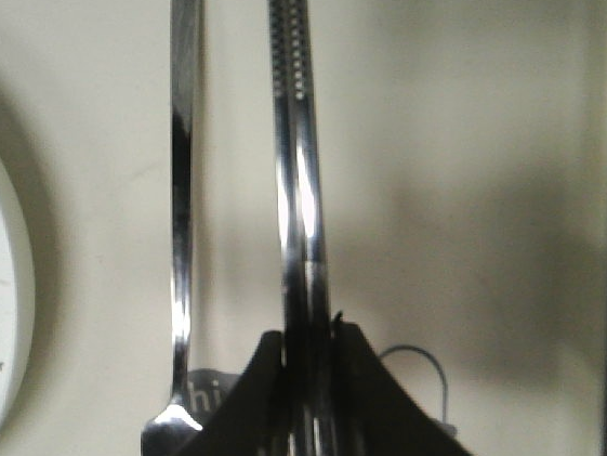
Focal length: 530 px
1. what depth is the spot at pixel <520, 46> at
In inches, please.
6.0 inches.
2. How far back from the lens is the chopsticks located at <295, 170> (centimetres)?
10.7 centimetres.
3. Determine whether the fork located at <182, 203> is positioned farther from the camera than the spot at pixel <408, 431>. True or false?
True.
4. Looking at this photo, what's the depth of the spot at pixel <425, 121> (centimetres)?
15.9 centimetres.
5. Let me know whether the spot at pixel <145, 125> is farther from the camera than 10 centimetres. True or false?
True.
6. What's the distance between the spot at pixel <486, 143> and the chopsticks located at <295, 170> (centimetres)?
7.5 centimetres.
